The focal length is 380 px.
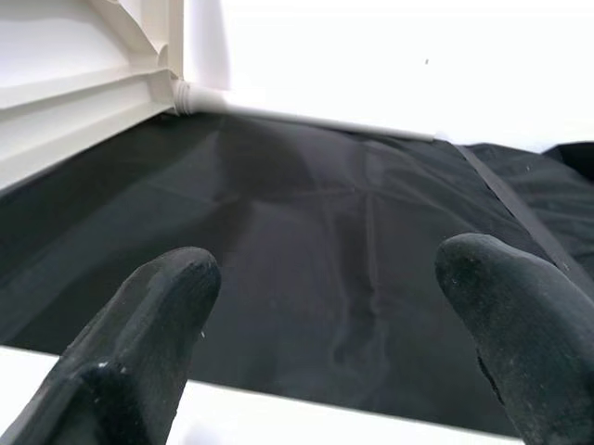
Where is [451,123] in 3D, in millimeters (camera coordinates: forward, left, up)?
(582, -243, 147)

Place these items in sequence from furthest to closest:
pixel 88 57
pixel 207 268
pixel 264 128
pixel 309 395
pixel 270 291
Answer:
pixel 264 128
pixel 88 57
pixel 270 291
pixel 309 395
pixel 207 268

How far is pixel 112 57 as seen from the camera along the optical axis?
0.44 metres

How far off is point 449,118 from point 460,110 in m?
0.02

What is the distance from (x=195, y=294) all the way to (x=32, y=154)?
335 millimetres

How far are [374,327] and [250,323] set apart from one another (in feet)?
0.20

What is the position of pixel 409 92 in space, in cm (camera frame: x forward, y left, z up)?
(57.5, -17.5, 19.3)

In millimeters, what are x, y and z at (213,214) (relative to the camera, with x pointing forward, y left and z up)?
(281, 62, 2)

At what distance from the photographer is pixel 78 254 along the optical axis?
0.718 ft

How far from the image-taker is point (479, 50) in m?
0.54

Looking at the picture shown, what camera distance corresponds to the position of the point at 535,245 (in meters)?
0.32

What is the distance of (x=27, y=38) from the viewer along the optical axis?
12.63 inches

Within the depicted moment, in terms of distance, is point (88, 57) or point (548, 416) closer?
point (548, 416)

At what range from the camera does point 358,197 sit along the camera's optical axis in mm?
332

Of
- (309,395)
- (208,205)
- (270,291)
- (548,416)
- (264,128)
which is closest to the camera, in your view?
(548,416)

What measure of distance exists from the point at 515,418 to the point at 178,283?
2.80 inches

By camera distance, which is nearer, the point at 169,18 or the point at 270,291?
the point at 270,291

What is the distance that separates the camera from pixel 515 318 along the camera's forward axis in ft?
0.23

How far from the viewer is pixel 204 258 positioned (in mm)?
92

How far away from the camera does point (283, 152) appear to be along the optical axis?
43.7 cm

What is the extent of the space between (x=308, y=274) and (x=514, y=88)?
1.669ft

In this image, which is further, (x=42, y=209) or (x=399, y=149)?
(x=399, y=149)

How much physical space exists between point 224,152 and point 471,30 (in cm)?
39.9
